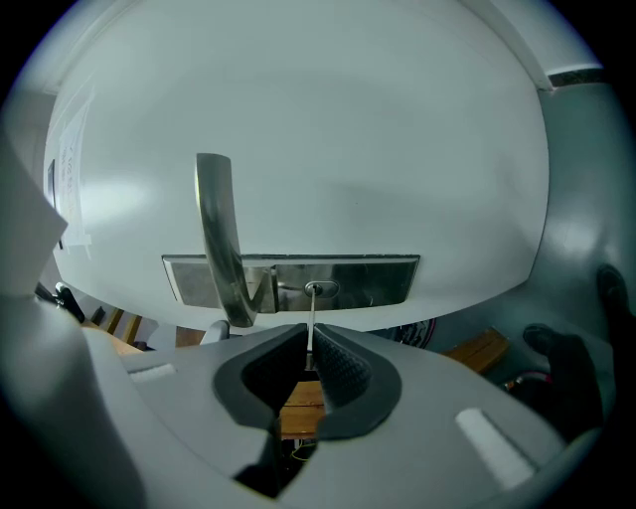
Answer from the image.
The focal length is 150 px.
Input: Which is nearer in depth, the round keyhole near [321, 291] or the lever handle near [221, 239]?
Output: Closer: the lever handle
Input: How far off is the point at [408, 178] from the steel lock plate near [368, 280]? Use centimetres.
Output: 12.6 cm
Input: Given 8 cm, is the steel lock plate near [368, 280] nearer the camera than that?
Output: No.
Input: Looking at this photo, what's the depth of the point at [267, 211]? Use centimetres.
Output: I'd estimate 14.1 cm.
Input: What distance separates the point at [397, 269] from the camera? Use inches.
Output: It's roughly 6.8 in from the lens.
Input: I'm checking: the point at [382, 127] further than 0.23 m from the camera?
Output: No.
